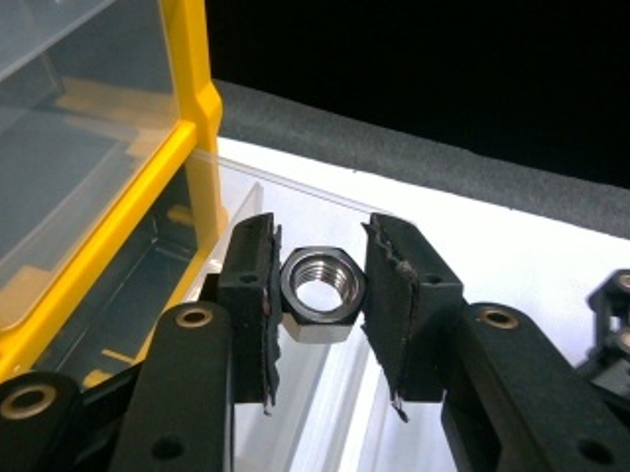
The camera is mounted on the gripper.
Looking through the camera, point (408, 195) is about 35.0 centimetres away.
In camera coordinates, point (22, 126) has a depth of 10.3 centimetres.
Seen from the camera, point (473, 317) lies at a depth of 7.2 centimetres.
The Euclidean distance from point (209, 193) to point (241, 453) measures 13.4 centimetres.
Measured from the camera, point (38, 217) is 11.7 centimetres away.
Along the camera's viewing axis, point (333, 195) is 19.8 centimetres out.
